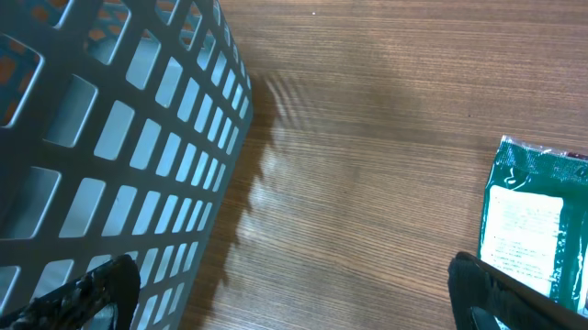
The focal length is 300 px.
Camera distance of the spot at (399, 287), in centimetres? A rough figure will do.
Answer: roughly 27 centimetres
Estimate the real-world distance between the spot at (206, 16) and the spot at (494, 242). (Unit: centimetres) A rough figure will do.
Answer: roughly 29 centimetres
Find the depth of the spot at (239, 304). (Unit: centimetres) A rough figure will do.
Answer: roughly 29 centimetres
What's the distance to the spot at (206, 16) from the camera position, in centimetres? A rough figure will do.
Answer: roughly 21 centimetres
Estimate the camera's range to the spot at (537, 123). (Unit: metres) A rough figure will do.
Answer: roughly 0.27 metres
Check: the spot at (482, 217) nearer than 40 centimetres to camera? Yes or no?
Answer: yes
